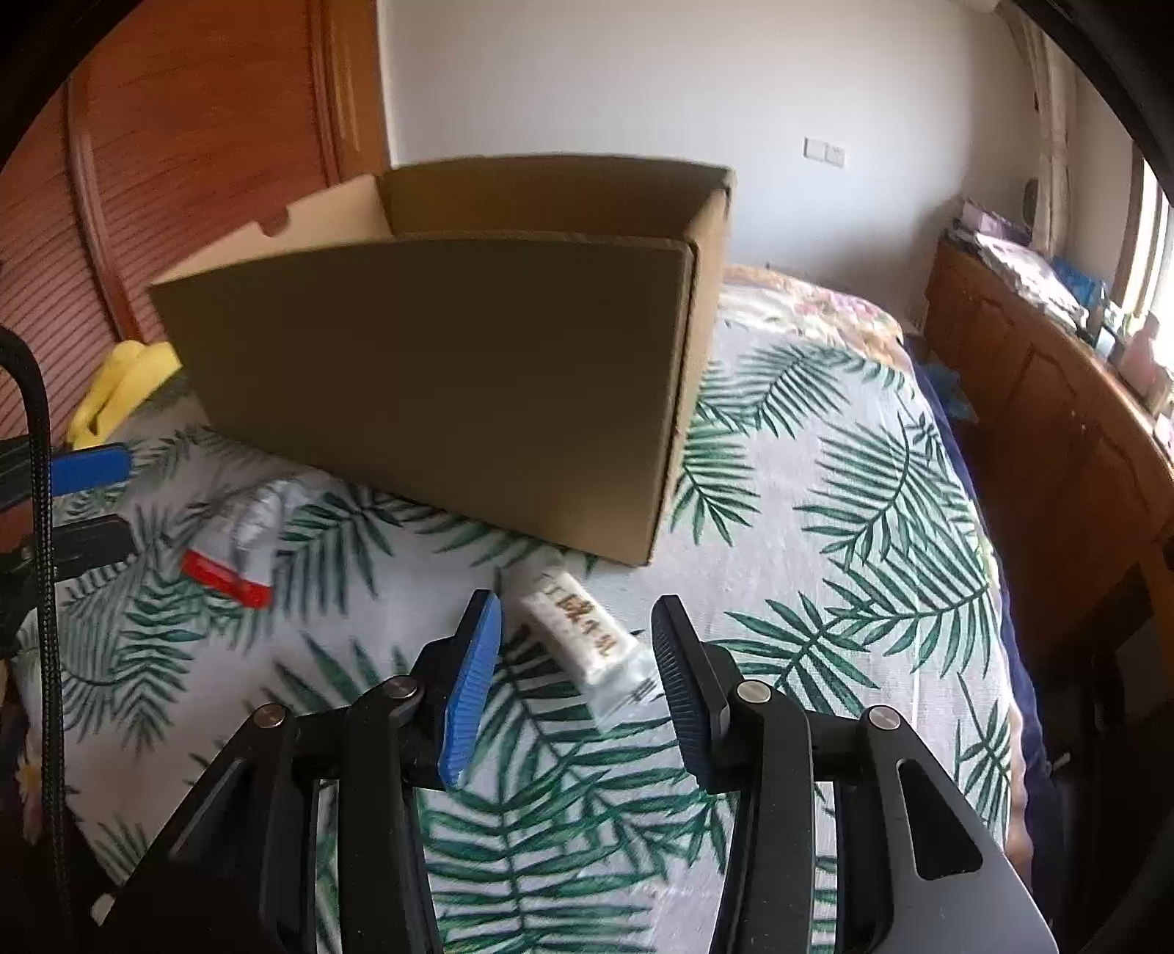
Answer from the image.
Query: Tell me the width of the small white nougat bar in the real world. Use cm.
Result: 2.2 centimetres
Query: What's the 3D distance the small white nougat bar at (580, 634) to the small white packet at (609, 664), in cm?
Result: Close to 1.4 centimetres.
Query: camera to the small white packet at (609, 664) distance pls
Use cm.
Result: Close to 13.3 centimetres.
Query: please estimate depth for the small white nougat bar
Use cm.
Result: 13.9 centimetres.
